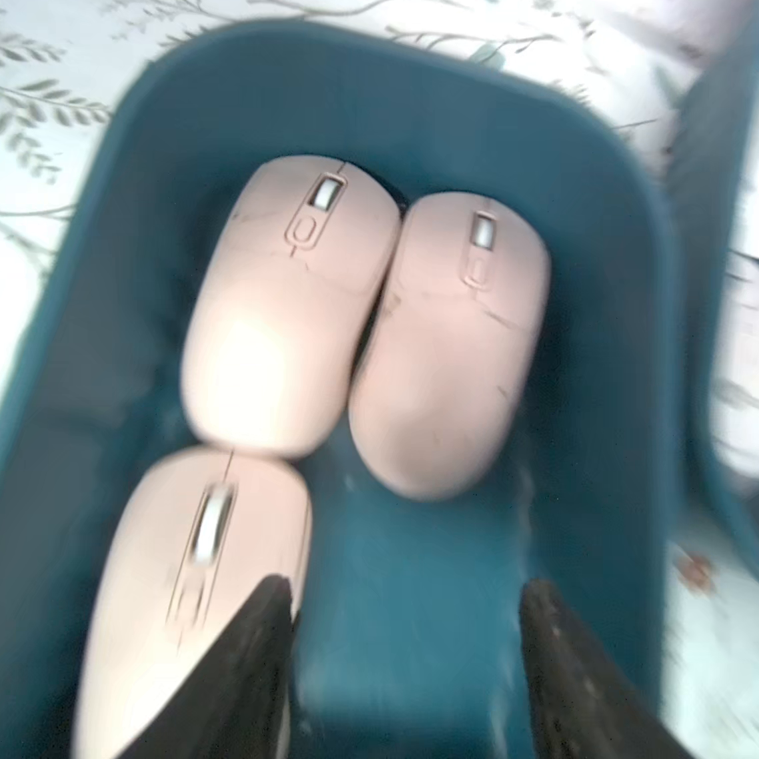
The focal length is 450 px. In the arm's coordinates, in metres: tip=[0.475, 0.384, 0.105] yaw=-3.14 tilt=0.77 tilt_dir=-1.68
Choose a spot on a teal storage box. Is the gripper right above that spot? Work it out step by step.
Teal storage box: at (408, 657)
Spot straight below the gripper: (383, 557)
Gap right in the image ≈ 0.010 m
Gap up in the image ≈ -0.032 m
Image right, in the arm's axes = (cos(yaw), sin(yaw)) = (cos(-3.14), sin(-3.14)) = (-1.000, -0.002)
Image up, in the arm's axes = (-sin(yaw), cos(yaw)) = (0.002, -1.000)
Move = gap right × image right + gap up × image up = 0.010 × (-1.000, -0.002) + (-0.032) × (0.002, -1.000) = (-0.010, 0.032) m
New position = tip + move = (0.475, 0.384) + (-0.010, 0.032) = (0.465, 0.416) m
Length of the move = √((-0.010)² + 0.032²) = 0.034 m
Lined up (within 0.02 m)? 0.034 ≥ 0.02, so no
